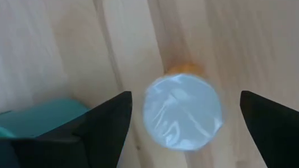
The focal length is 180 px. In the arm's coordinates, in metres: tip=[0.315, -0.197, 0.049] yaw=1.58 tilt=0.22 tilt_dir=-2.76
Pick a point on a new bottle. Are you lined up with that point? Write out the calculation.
New bottle: at (182, 112)
Spot straight below the gripper: (187, 100)
Gap right in the image: about -0.003 m
Gap up in the image: about -0.003 m
Image right, in the arm's axes = (cos(yaw), sin(yaw)) = (cos(1.58), sin(1.58)) = (-0.009, 1.000)
Image up, in the arm's axes = (-sin(yaw), cos(yaw)) = (-1.000, -0.009)
Move = gap right * image right + gap up * image up = -0.003 * (-0.009, 1.000) + (-0.003) * (-1.000, -0.009) = (0.003, -0.003) m
Goal = tip + move = (0.315, -0.197) + (0.003, -0.003) = (0.318, -0.200) m
Distance to move = sqrt(0.003^2 + (-0.003)^2) = 0.004 m
Lined up (within 0.02 m)? 0.004 < 0.02, so yes
